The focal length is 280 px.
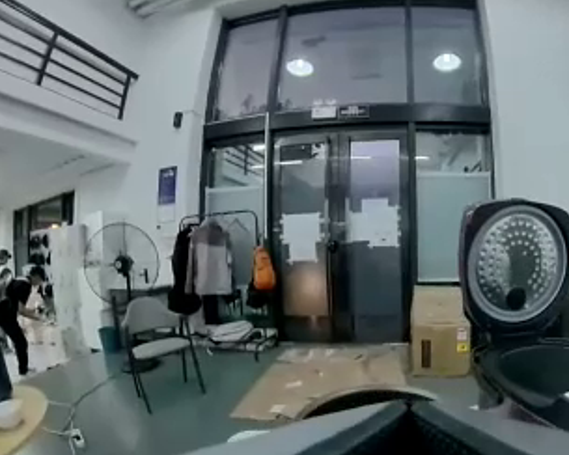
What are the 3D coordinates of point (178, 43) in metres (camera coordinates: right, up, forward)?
(-1.633, 2.509, 3.866)

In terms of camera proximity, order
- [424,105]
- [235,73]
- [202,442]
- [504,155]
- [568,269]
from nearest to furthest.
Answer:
1. [568,269]
2. [202,442]
3. [504,155]
4. [424,105]
5. [235,73]

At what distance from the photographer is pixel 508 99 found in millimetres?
2207

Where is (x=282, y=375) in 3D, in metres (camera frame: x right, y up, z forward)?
(-0.085, -1.267, 2.328)

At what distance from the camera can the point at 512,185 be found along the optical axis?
7.047ft

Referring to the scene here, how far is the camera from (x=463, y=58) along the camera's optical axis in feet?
8.901

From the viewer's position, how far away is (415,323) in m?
2.004

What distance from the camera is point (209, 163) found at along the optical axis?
3.847 m

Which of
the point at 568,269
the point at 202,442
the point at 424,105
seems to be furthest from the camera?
the point at 424,105

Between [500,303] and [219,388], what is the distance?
2357mm

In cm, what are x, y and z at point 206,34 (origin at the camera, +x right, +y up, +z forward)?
(-121.3, 254.8, 370.8)

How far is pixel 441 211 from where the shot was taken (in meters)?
2.692

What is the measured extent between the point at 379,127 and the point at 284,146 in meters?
1.117

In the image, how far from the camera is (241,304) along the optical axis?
352.9 centimetres

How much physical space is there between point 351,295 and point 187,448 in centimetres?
213.5

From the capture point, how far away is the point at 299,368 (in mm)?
2457

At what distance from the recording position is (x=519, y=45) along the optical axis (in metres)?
2.173

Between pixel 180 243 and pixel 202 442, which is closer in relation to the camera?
pixel 202 442

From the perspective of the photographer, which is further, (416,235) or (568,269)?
(416,235)

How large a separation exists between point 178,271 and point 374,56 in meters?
3.273

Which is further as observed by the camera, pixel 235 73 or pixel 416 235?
pixel 235 73

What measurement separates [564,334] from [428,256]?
1604mm

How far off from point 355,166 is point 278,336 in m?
2.130
